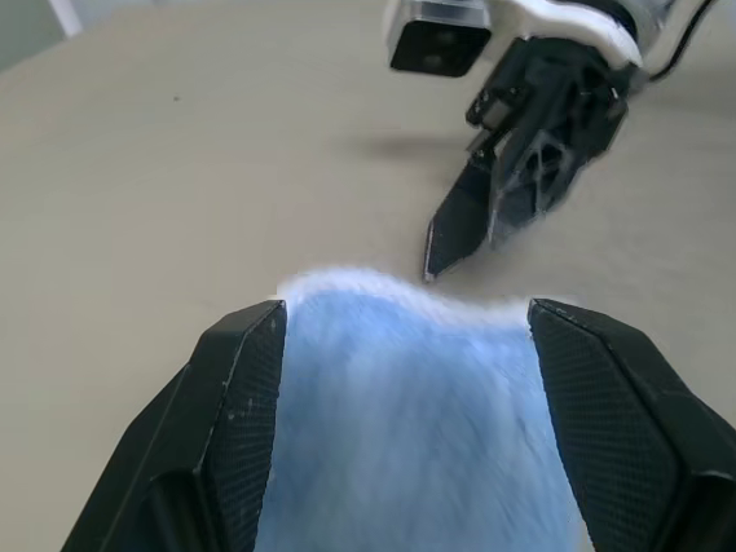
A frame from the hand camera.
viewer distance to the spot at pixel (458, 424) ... 0.133 m
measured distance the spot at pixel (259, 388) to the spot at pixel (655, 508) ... 0.057 m
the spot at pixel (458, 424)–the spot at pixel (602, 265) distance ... 0.143 m
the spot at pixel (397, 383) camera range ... 0.144 m
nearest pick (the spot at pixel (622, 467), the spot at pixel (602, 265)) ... The spot at pixel (622, 467)
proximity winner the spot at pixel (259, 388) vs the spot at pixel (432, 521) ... The spot at pixel (259, 388)
